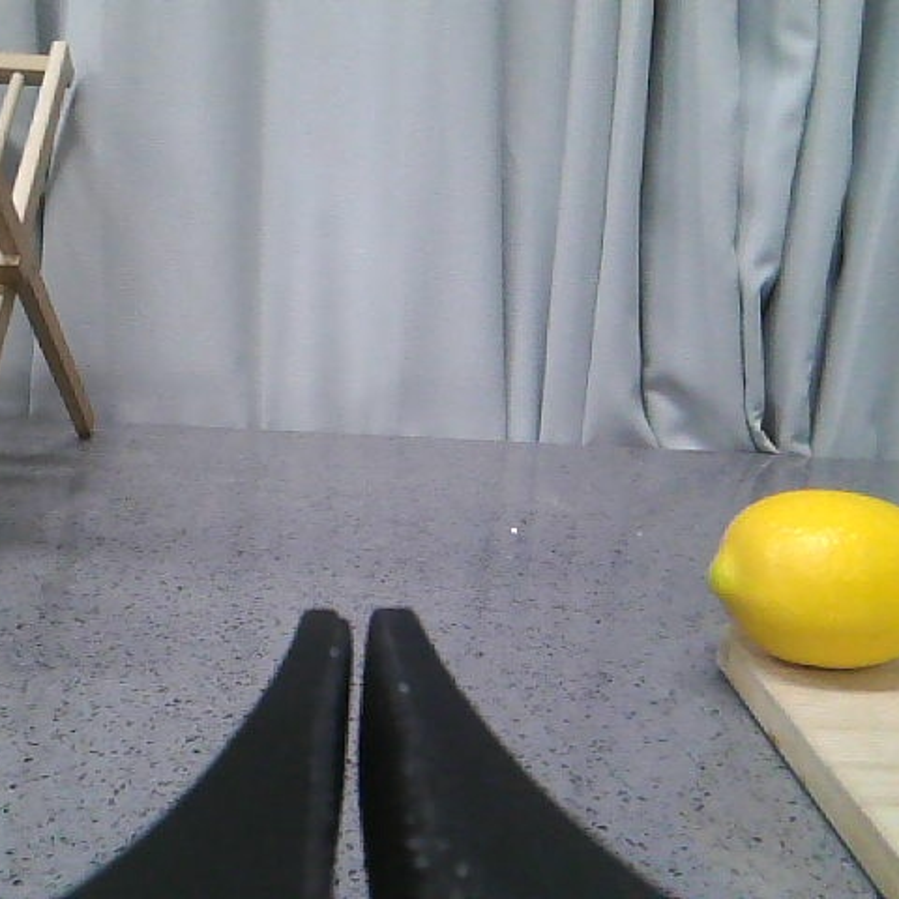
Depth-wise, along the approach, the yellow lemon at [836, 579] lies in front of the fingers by 17.7 centimeters.
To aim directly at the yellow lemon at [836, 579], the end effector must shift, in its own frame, down.
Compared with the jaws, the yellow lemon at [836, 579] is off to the right.
